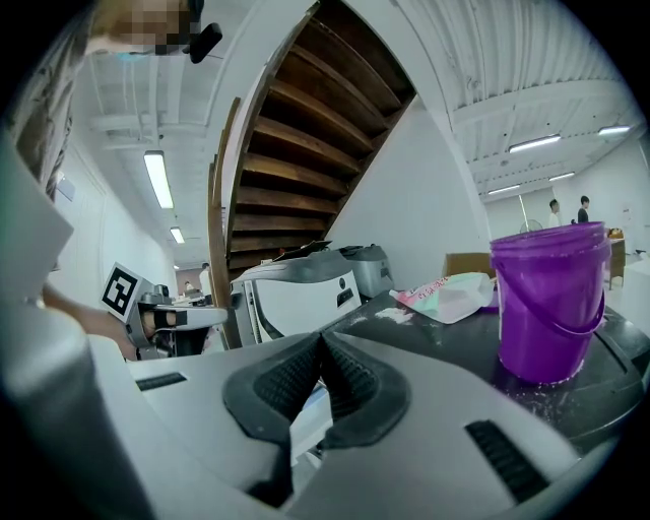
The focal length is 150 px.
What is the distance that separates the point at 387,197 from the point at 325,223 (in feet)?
2.80

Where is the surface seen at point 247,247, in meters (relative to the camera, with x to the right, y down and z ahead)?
(-0.815, -0.125, 1.495)

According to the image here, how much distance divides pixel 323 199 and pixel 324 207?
0.10 metres

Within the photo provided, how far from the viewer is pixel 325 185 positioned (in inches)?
56.50

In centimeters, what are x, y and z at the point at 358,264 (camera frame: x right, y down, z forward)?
(25.0, 4.1, 116.3)

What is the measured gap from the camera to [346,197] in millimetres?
1690

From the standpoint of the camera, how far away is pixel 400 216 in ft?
4.33

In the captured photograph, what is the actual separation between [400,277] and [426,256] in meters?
0.31

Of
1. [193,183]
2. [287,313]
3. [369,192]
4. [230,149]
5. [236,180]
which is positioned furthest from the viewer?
[193,183]

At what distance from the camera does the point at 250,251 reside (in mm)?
1628

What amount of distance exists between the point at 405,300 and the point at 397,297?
0.06 metres

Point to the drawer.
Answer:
(307, 419)

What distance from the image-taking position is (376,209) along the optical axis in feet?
4.83

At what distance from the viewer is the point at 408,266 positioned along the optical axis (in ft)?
4.33

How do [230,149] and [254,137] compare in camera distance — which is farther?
[230,149]

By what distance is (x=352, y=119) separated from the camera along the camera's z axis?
3.514 feet

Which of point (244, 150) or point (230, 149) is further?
point (230, 149)

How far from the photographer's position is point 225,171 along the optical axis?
1147mm
